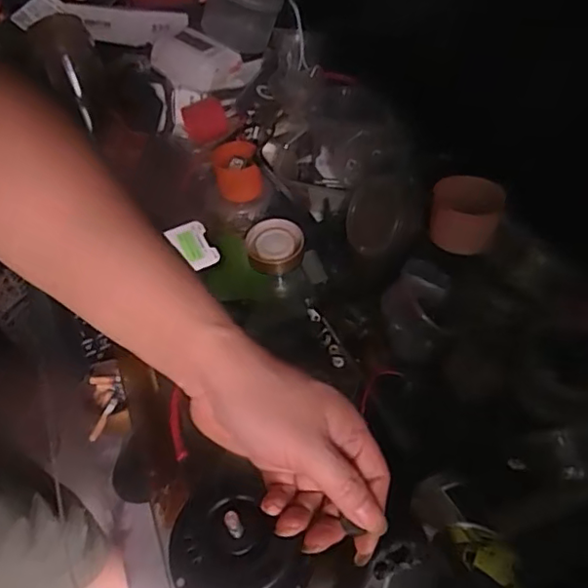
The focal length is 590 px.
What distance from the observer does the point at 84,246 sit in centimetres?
35.8

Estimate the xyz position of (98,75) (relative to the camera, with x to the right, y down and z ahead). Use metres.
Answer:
(-0.245, -0.273, 0.744)

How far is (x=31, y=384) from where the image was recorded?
1.291 metres

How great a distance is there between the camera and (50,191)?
35.0 cm

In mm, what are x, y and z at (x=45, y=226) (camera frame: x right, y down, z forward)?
(-149, -40, 355)

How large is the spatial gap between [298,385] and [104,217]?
0.504 ft

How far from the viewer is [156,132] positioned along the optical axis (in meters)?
0.712

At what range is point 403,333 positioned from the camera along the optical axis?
1.810 ft

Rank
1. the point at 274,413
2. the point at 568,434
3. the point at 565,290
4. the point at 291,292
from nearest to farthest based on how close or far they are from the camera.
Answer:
the point at 274,413 < the point at 568,434 < the point at 565,290 < the point at 291,292

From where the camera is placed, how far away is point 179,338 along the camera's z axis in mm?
352

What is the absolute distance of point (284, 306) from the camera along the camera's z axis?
0.672 meters

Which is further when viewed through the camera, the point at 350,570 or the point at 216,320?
the point at 350,570

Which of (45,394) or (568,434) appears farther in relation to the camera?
(45,394)

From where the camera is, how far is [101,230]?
357mm

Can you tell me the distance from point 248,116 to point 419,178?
8.69 inches

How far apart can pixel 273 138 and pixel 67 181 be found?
0.389 m

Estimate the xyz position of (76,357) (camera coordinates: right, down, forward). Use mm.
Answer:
(-488, 142, 1328)

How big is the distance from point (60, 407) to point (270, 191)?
2.813 ft

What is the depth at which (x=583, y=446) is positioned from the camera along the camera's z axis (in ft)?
1.534

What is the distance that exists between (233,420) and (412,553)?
16.2 cm

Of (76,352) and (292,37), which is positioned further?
(76,352)

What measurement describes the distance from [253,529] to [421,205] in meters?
0.347

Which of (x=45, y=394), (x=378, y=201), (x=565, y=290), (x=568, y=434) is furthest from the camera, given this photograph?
(x=45, y=394)
